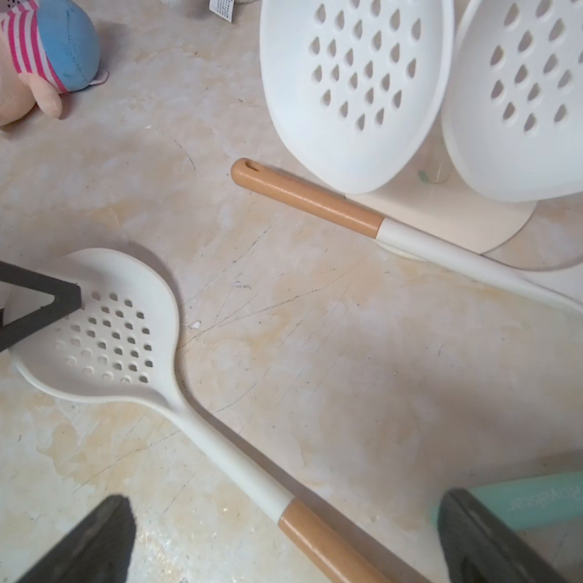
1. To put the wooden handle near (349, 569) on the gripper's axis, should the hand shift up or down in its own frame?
Down
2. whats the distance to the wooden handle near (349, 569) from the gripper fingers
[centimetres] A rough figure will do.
About 13cm
